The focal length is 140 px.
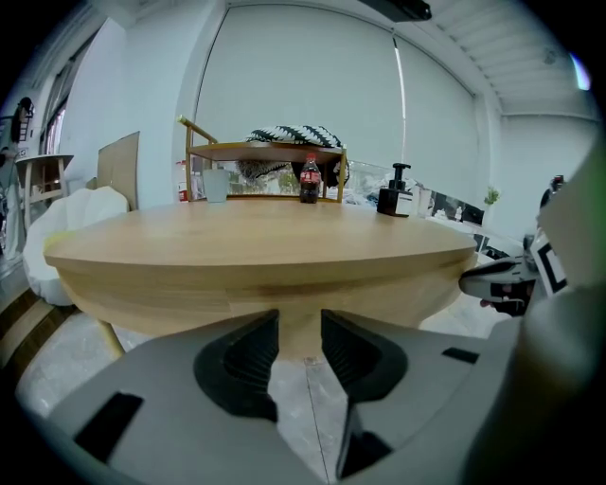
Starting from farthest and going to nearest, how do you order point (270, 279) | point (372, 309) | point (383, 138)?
point (383, 138) → point (372, 309) → point (270, 279)

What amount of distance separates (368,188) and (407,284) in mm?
1394

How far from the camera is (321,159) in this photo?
2.174ft

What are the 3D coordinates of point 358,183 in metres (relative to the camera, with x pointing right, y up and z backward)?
(0.526, 0.552, -1.240)

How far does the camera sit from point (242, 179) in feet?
2.528

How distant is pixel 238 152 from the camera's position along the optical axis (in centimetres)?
52.6

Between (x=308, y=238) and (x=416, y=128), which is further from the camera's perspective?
(x=416, y=128)

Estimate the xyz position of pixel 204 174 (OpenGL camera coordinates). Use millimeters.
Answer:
(-283, 195, -345)

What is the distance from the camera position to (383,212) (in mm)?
352

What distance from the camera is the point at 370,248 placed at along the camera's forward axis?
0.108 meters

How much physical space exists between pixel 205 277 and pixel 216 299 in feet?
0.060

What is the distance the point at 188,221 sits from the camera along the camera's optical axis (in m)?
0.168

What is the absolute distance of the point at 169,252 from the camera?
0.079 m

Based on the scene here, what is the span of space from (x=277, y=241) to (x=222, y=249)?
4.2cm

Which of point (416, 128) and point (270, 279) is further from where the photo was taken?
point (416, 128)

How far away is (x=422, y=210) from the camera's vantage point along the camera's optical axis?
998 millimetres

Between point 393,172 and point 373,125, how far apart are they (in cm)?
43.3

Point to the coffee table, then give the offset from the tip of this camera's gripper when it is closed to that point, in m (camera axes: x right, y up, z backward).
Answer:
(255, 283), offset (-0.035, 0.029, 0.030)
